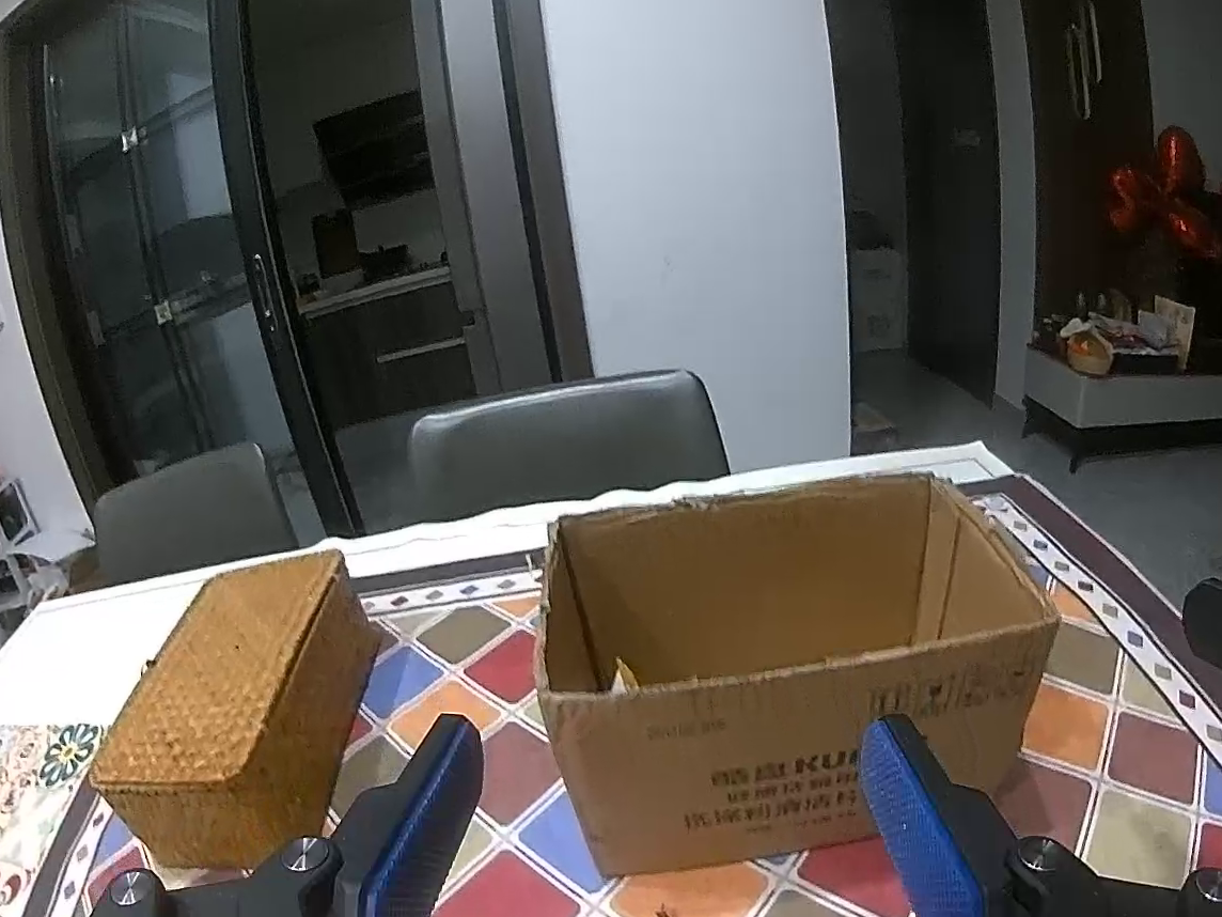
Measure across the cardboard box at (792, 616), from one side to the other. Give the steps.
Physical size ≈ 19.8 cm
Edge pixels: (776, 492), (822, 843)
Size in pixels = √((822 - 776)² + (843 - 492)²) = 354 px
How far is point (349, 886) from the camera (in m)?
0.07
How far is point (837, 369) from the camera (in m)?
1.46
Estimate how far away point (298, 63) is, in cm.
229.7
